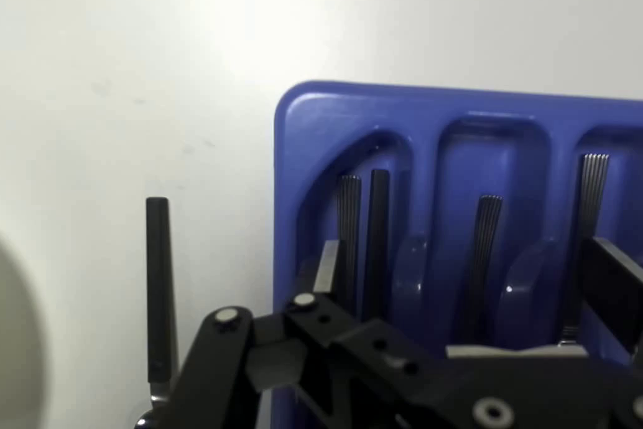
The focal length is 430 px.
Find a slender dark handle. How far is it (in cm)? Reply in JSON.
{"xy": [158, 240], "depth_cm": 24.7}
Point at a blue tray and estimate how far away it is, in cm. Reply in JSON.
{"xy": [466, 144], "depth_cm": 25.0}
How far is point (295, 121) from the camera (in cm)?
20.2
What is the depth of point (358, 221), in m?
0.25
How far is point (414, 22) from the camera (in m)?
0.24
